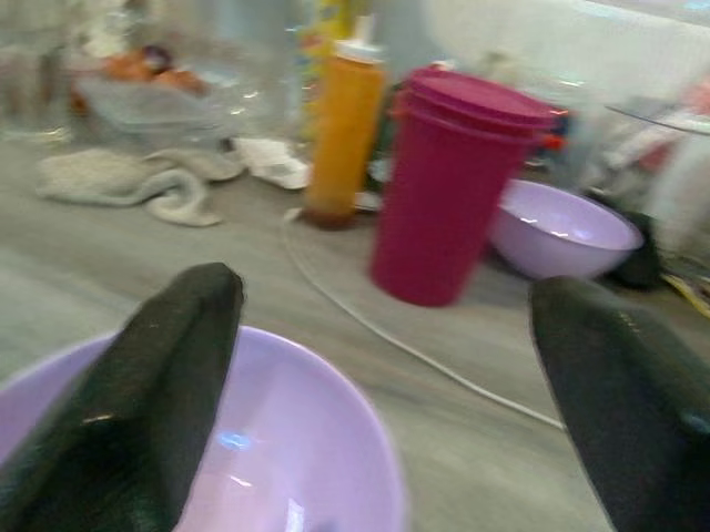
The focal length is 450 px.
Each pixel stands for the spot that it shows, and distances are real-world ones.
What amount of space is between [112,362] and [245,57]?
61.6 cm

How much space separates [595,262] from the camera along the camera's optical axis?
1.255 ft

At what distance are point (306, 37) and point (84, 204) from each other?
0.332 m

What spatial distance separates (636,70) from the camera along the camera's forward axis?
49.6 centimetres

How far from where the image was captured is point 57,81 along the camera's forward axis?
433 mm

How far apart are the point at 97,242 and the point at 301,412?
0.778 feet

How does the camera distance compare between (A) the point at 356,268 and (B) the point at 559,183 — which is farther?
(B) the point at 559,183

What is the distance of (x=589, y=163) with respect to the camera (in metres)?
0.510

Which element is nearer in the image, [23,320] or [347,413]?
[347,413]

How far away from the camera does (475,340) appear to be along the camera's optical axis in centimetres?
32.7

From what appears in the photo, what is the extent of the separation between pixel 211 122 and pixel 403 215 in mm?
256

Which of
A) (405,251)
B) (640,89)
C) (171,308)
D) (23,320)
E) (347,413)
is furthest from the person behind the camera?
(640,89)

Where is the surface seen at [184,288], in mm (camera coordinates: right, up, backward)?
(-31, -6, -81)

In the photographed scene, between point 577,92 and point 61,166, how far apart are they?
1.745 feet

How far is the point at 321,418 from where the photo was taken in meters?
0.182

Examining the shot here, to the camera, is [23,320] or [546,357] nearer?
[546,357]

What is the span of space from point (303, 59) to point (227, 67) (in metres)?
0.110

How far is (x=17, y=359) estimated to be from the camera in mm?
233

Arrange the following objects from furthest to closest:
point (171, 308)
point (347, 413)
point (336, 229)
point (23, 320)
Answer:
point (336, 229)
point (23, 320)
point (347, 413)
point (171, 308)

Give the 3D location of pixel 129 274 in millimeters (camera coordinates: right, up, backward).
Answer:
(-158, -11, -311)

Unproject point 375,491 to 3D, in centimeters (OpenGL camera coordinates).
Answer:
(0.7, -8.1, -15.4)

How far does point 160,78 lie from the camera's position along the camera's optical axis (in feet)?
1.816

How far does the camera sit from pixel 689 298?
1.483 ft
